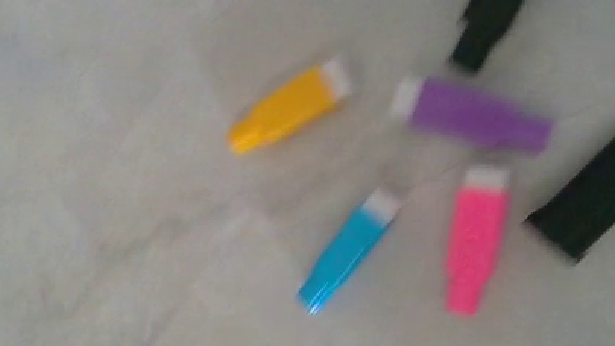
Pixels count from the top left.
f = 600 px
To pick up the purple cap, how wide is it across? Give it in cm.
Answer:
Approximately 1.3 cm.
What is the real-world size of the purple cap at its longest? Give it in cm.
Answer:
Approximately 4.1 cm.
How far away does the purple cap sit from the point where this was shot? Give it in cm.
Answer:
Approximately 16.0 cm.
